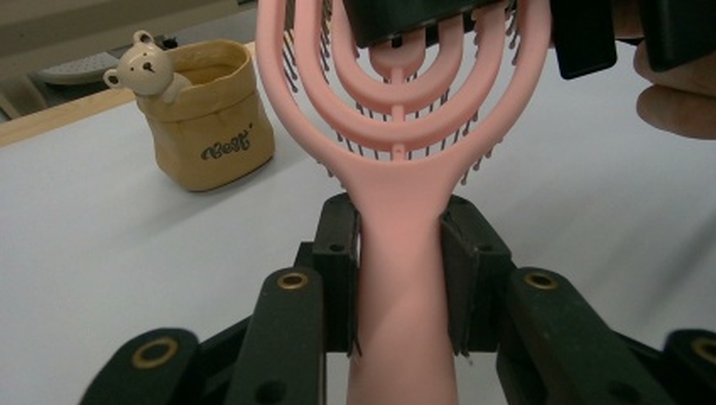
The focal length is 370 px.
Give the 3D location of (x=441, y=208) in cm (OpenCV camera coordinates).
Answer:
(1.8, 0.1, 7.9)

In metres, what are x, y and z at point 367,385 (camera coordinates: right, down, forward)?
(0.002, 0.038, 0.077)

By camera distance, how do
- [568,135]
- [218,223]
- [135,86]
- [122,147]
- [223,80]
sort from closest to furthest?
[135,86] < [223,80] < [218,223] < [568,135] < [122,147]

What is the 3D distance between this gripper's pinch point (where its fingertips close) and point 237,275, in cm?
13.5

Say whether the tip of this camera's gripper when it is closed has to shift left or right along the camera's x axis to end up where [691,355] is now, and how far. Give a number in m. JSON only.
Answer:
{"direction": "right", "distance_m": 0.041}

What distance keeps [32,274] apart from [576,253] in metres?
0.327

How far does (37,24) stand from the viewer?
1.058 m

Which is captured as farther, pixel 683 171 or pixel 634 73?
pixel 634 73

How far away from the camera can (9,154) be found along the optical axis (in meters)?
0.313

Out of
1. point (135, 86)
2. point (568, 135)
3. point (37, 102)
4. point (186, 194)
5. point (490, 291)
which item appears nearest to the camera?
point (490, 291)

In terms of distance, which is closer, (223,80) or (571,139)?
(223,80)

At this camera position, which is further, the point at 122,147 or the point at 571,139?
the point at 122,147

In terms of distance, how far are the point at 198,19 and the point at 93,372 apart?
1431 mm

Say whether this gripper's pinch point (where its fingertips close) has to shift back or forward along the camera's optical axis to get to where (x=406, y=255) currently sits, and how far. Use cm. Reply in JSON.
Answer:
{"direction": "back", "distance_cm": 3.8}

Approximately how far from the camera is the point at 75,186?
278mm

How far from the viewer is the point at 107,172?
28.8 cm

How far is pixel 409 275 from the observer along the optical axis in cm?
7.4

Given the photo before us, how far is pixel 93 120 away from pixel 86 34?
3.603ft

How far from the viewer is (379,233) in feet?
0.253

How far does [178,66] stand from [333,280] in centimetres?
25.2

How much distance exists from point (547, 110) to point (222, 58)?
0.266 metres

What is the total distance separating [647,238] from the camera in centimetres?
21.5

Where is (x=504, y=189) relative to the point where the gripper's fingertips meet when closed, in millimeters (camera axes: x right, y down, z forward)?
(90, -16, 137)

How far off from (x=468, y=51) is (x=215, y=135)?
0.290m

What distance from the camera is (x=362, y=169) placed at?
81 mm

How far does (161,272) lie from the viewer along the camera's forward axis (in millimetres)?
220

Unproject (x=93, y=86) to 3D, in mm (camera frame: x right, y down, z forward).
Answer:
(-1187, -521, 1630)
